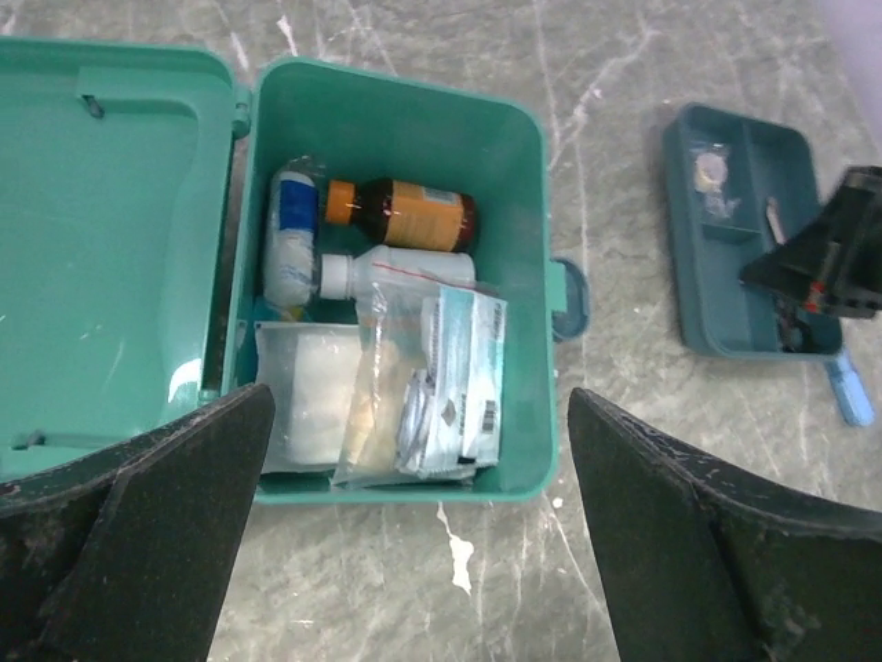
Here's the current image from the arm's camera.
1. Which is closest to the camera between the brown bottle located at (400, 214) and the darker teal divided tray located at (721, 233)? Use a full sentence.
Measured from the camera, the closer of the brown bottle located at (400, 214) and the darker teal divided tray located at (721, 233) is the brown bottle.
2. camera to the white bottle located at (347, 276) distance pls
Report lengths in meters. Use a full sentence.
The distance from the camera to the white bottle located at (347, 276) is 0.343 m.
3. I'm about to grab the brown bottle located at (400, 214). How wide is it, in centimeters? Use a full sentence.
In reality, the brown bottle located at (400, 214) is 4.1 cm wide.
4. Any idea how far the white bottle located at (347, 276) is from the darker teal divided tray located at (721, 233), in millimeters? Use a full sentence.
Between the white bottle located at (347, 276) and the darker teal divided tray located at (721, 233), the distance is 336 mm.
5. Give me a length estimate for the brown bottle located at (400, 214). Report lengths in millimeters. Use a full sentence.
Along its longest axis, the brown bottle located at (400, 214) measures 101 mm.
